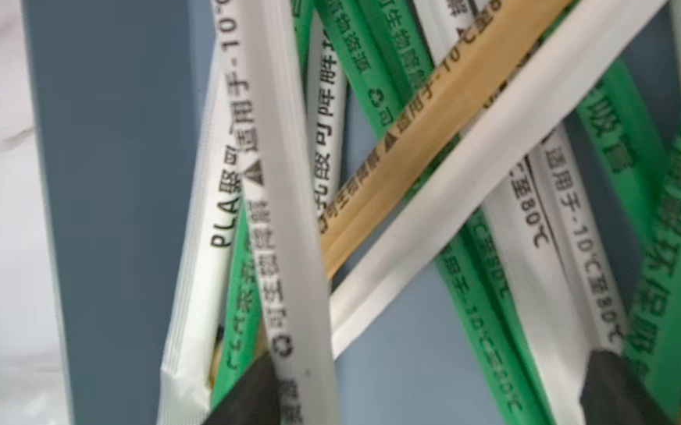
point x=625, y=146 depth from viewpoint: 8.6 centimetres
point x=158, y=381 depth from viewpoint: 17.3 centimetres
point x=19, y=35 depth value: 20.0 centimetres
